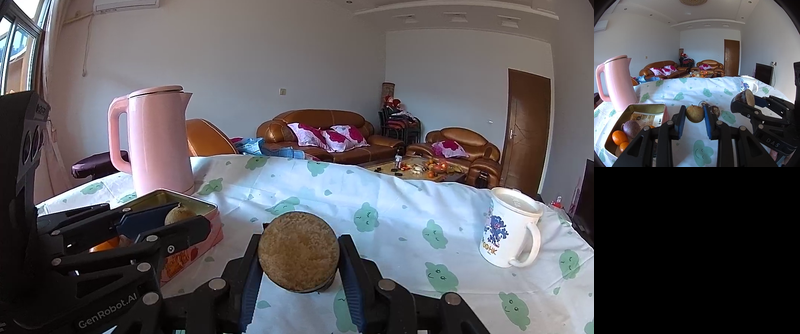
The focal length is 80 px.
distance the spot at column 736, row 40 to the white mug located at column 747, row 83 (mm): 4411
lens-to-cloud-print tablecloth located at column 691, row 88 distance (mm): 413
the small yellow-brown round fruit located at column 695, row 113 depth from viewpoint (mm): 103
